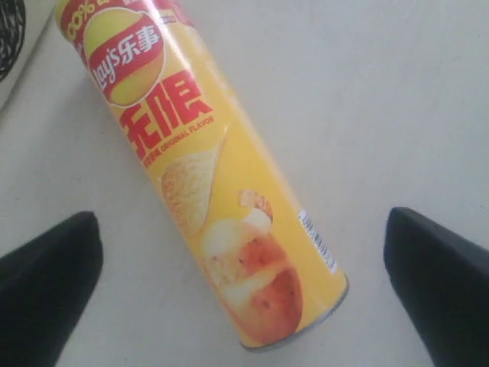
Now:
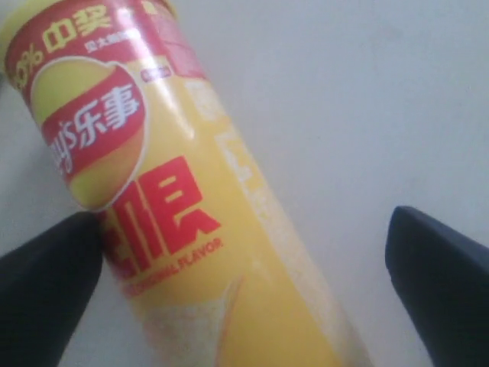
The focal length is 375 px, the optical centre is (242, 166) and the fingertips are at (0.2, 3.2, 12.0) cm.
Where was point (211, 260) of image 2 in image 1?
[208, 127]
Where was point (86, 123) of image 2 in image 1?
[126, 48]
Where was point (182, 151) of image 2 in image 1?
[187, 66]
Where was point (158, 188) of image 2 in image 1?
[174, 87]
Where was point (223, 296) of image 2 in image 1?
[216, 146]
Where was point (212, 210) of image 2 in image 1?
[207, 101]
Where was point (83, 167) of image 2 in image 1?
[124, 77]
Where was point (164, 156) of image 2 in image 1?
[177, 68]
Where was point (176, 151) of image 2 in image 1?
[183, 66]
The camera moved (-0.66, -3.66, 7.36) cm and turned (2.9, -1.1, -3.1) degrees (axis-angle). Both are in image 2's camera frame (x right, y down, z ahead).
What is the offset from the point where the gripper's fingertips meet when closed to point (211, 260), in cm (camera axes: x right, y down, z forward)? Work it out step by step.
In image 1: (208, 127)
Lens distortion: small
Without the rotation = (208, 127) rotated by (-2.9, 1.1, 3.1) degrees = (217, 145)
Shift in y = 145 − 260 = -115 px
Pixels from centre = 145 − 166 = -21 px
Depth = (focal length × move down − pixels from centre × move ahead) / shift = (375 × (-3.66) − (-21) × 7.36) / (-115) = (-1372.5 − (-154.56)) / (-115) = -1217.94 / (-115) = 10.6 cm
Right of the camera = (x − centre x) × depth / focal length = (211 − 242) × 10.6 / 375 = -0.9 cm
Down from the camera = (y − centre y) × depth / focal length = (260 − 166) × 10.6 / 375 = 2.7 cm
Offset = (right, down, depth) − fingertips = (-0.9, 2.7, 10.6) − (0.2, 3.2, 12.0) = (-1.1, -0.5, -1.4) cm
Between the fingers? yes
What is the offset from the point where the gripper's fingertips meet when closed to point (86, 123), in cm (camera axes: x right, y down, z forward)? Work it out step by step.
In image 1: (126, 48)
Lens distortion: small
Without the rotation = (126, 48) rotated by (-2.9, 1.1, 3.1) degrees = (141, 63)
Shift in y = 63 − 123 = -60 px
Pixels from centre = 63 − 166 = -103 px
Depth = (focal length × move down − pixels from centre × move ahead) / shift = (375 × (-3.66) − (-103) × 7.36) / (-60) = (-1372.5 − (-758.08)) / (-60) = -614.42 / (-60) = 10.2 cm
Right of the camera = (x − centre x) × depth / focal length = (86 − 242) × 10.2 / 375 = -4.2 cm
Down from the camera = (y − centre y) × depth / focal length = (123 − 166) × 10.2 / 375 = -1.2 cm
Offset = (right, down, depth) − fingertips = (-4.2, -1.2, 10.2) − (0.2, 3.2, 12.0) = (-4.4, -4.4, -1.8) cm
Between the fingers? no
